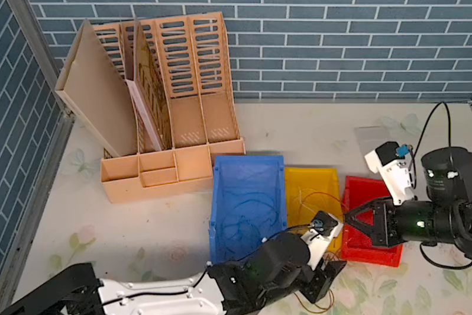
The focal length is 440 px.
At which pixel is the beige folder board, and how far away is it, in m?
(90, 78), 0.990 m
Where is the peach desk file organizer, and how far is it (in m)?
(188, 60), 1.116 m
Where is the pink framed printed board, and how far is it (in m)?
(144, 88), 0.904 m
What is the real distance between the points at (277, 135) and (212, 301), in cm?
64.1
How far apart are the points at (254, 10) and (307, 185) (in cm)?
43.5
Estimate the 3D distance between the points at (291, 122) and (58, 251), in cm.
65.5
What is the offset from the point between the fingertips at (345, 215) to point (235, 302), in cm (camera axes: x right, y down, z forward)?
-17.2, 10.1, -10.7
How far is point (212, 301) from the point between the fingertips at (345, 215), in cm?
25.5
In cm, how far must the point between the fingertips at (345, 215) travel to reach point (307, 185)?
32.3
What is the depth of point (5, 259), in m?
0.977
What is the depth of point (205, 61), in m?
1.151
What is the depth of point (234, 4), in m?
1.038
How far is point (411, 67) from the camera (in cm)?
118.8
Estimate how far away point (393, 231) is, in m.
0.613
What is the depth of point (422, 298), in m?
0.890
